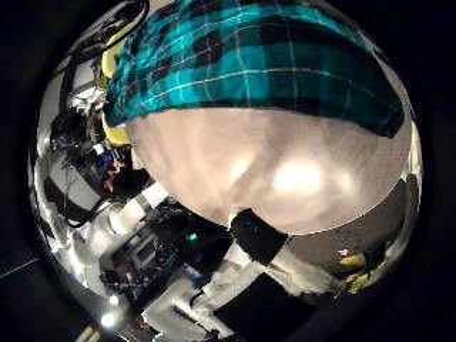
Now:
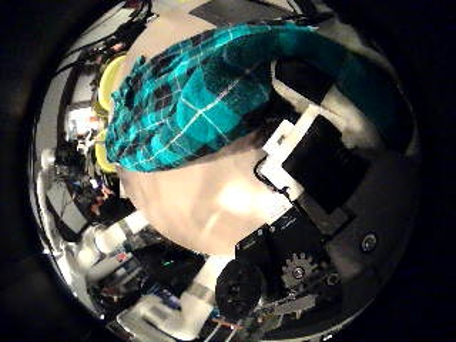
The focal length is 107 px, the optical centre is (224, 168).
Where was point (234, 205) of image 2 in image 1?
[316, 182]
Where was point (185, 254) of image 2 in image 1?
[210, 226]
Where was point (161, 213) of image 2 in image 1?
[194, 186]
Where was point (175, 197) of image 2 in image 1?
[224, 167]
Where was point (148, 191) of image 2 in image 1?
[176, 160]
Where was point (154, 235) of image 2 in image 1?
[174, 207]
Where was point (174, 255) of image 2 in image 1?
[198, 228]
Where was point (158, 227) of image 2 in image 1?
[185, 201]
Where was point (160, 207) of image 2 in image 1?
[193, 179]
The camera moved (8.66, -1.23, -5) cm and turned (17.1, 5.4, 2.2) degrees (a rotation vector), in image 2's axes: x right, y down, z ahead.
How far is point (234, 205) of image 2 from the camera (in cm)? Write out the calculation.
Same point in image 1: (316, 182)
Lens distortion: too large to triangulate
Estimated depth ≈ 15.5 cm
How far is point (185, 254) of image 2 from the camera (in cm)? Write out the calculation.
Same point in image 1: (210, 226)
Lens distortion: too large to triangulate
Estimated depth ≈ 38.2 cm
